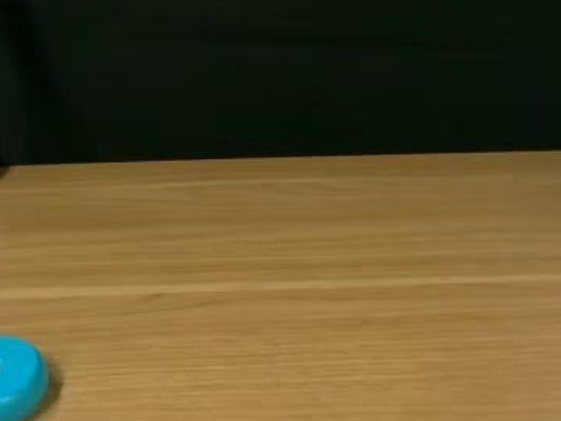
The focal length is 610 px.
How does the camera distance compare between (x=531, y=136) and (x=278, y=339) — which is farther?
(x=531, y=136)

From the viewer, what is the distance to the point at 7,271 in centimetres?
42.1

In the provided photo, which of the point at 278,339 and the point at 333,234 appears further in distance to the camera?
the point at 333,234

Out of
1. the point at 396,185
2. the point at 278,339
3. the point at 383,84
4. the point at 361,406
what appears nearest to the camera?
the point at 361,406

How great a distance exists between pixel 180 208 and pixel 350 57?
28.2 centimetres

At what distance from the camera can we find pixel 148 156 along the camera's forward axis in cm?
72.6

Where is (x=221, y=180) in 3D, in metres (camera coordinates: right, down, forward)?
(-0.056, -0.027, 0.572)

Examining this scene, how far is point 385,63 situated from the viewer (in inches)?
27.20

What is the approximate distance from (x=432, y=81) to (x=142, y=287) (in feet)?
1.415

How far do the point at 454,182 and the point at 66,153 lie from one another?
43.4 cm

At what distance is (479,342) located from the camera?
37.4 cm

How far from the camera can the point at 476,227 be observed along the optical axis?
505 mm

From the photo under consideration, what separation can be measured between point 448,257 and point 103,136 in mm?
430

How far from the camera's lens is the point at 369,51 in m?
0.684

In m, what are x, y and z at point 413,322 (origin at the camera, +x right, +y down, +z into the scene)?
(0.082, 0.070, 0.389)

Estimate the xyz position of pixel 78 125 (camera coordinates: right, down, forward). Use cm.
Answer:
(-23.7, -10.0, 70.3)

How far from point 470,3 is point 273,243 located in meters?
0.365

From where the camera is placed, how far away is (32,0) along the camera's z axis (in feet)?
2.117

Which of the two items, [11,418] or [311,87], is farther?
[311,87]

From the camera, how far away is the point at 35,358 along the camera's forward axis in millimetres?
312

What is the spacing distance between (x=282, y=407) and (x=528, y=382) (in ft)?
0.447

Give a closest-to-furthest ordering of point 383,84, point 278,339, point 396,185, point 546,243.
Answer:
point 278,339 → point 546,243 → point 396,185 → point 383,84

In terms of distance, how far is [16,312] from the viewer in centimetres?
37.8
